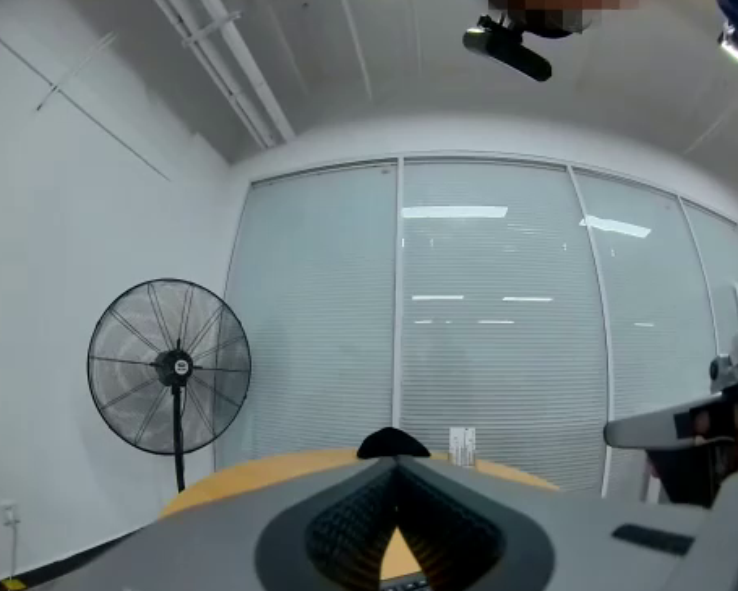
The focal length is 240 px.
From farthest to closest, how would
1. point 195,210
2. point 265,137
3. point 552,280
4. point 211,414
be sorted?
point 265,137 → point 195,210 → point 552,280 → point 211,414

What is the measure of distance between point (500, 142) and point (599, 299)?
3.776 feet

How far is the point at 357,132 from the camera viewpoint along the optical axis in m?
1.633

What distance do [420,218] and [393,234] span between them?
0.577 feet

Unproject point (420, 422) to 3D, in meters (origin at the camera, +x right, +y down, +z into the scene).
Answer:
(0.227, 0.564, 0.972)

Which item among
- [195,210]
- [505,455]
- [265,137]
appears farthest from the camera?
[265,137]

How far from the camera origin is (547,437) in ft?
2.688

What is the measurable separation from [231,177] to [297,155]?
0.562 metres

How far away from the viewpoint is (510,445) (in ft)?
2.784

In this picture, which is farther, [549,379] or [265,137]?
[265,137]

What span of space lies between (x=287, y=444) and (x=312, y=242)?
3.565 feet

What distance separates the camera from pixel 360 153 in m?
1.549

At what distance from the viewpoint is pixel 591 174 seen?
3.987 feet

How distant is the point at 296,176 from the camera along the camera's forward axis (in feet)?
5.319

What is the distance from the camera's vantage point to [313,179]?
157.4 centimetres

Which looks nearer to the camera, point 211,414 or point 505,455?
point 505,455

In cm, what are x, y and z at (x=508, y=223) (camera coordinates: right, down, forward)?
(73.7, -41.5, 120.6)

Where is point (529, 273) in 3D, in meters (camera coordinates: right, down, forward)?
(0.798, -0.136, 1.094)

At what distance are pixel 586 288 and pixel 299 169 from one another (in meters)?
1.856

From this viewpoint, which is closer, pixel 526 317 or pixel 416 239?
pixel 526 317

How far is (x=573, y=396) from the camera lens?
33.54 inches

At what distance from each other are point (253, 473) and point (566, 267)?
161.8cm

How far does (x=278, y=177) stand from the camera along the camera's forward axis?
5.400 ft
